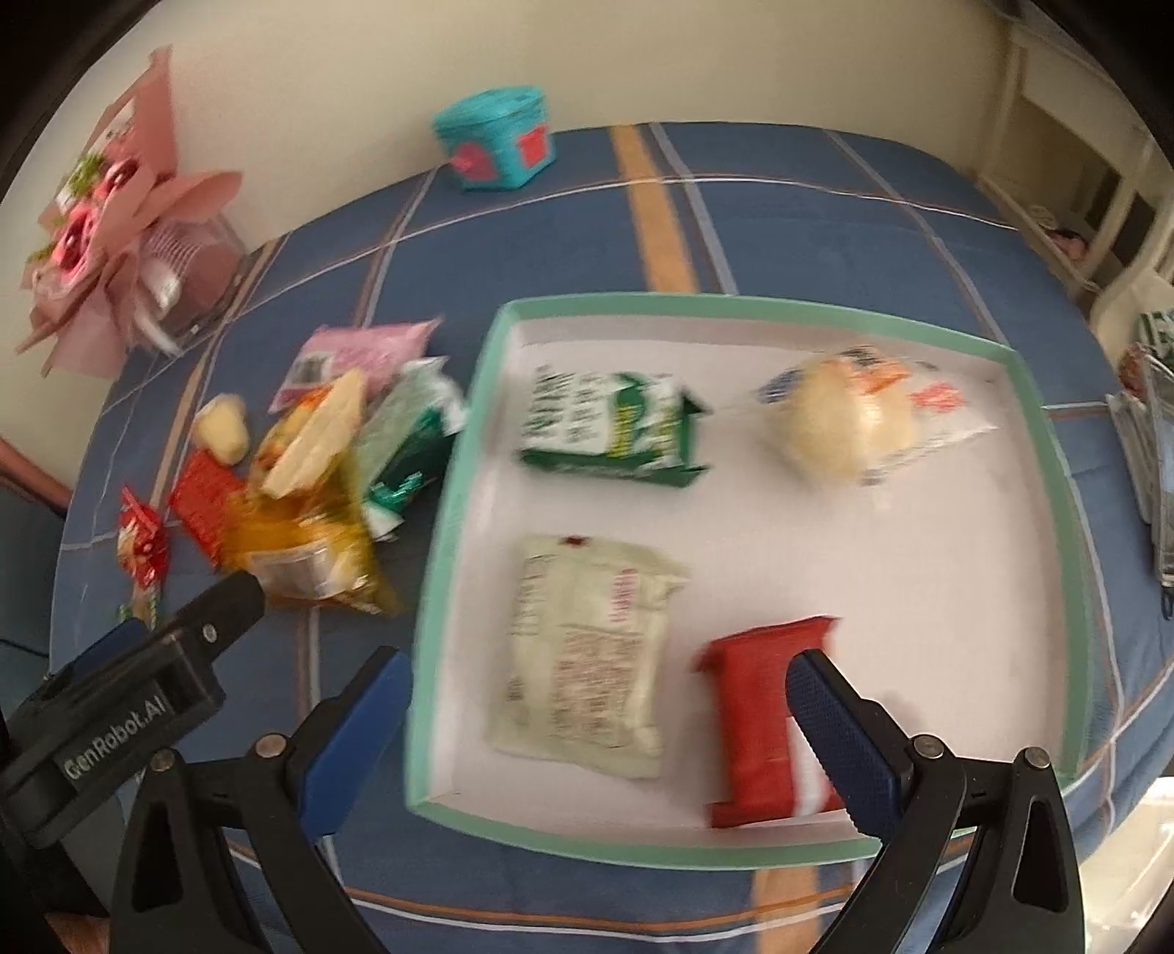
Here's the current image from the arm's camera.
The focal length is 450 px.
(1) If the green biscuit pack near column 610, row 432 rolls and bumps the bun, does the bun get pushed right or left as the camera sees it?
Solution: Right.
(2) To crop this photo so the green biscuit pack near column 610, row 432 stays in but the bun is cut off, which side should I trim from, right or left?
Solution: Right.
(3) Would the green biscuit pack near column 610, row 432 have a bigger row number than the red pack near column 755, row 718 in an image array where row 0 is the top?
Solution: No.
